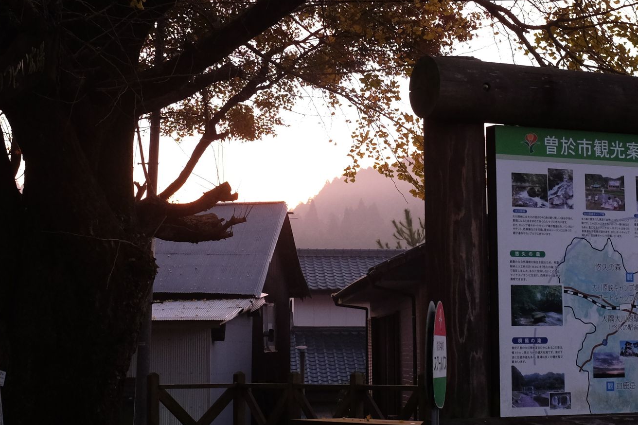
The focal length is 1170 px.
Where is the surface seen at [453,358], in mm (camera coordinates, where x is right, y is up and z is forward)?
(672, -729, 5891)

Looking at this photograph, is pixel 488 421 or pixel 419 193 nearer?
pixel 488 421

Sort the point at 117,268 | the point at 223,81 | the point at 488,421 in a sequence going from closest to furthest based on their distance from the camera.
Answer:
the point at 488,421 < the point at 117,268 < the point at 223,81

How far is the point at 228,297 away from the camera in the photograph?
24094 millimetres

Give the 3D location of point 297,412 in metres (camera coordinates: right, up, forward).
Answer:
(-0.27, -2.59, 15.31)

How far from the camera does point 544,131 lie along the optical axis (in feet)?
20.7

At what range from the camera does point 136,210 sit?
1097 centimetres

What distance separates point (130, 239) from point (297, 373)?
4629mm

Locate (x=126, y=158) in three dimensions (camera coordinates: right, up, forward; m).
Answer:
(-1.80, 0.51, 10.98)

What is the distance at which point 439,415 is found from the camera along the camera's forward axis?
5.61 meters

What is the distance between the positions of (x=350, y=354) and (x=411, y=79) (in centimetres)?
3547

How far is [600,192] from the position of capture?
644 centimetres

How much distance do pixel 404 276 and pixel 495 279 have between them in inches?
601

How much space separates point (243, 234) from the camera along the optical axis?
87.0 ft

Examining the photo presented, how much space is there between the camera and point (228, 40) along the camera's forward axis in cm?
1027

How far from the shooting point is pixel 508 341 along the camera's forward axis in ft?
19.8

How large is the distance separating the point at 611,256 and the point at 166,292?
1843cm

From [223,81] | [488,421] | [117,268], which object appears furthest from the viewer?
[223,81]

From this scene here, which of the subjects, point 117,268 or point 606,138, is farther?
point 117,268

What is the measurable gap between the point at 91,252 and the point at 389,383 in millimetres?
17558

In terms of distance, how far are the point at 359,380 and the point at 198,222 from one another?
2938 millimetres

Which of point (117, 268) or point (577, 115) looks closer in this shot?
point (577, 115)

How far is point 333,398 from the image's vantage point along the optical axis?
115 feet
